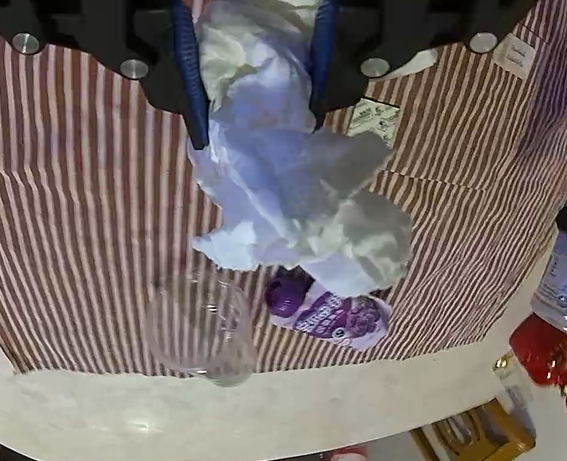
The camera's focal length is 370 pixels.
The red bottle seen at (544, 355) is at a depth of forty-five centimetres.
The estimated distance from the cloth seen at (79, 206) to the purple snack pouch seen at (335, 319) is twenty-two centimetres.
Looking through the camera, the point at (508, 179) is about twenty-nine centimetres away.
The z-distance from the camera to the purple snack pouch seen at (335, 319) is thirty centimetres.
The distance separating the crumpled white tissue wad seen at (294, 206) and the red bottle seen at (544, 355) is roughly fifty-nine centimetres.
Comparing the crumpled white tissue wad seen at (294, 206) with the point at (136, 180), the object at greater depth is the point at (136, 180).
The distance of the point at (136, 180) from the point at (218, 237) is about twelve centimetres.
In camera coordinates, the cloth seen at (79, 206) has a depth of twenty centimetres.
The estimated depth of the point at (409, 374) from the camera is forty-seven centimetres.
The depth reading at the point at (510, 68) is twenty-two centimetres.
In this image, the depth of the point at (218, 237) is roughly eleven centimetres.
